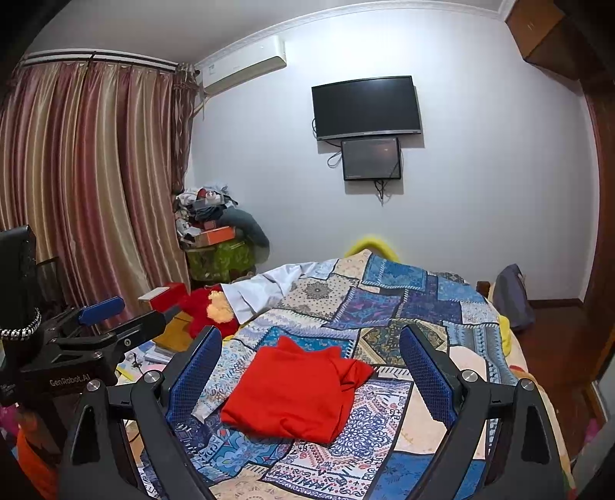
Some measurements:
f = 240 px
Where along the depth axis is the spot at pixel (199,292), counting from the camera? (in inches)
32.9 inches
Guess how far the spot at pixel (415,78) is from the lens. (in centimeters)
118.9 centimeters
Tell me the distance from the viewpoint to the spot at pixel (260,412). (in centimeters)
37.9 centimeters
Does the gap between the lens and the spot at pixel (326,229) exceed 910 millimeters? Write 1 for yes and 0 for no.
1
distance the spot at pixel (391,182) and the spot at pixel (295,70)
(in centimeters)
121.8 centimeters
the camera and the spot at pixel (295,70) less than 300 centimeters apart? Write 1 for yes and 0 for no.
1
